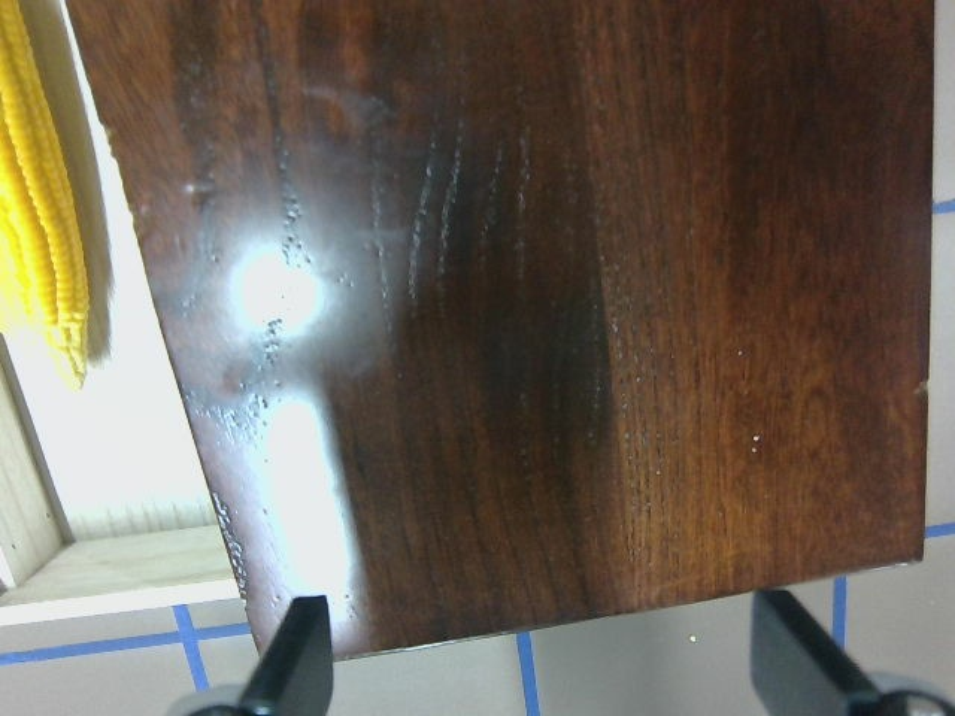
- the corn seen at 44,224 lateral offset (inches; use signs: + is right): -7
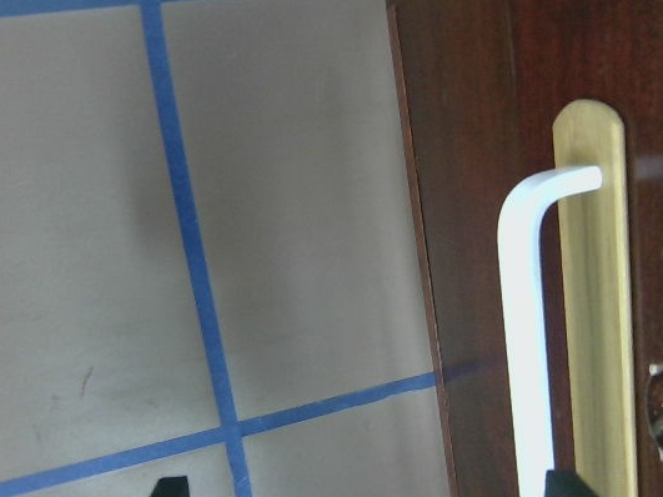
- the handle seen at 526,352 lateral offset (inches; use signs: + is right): 2
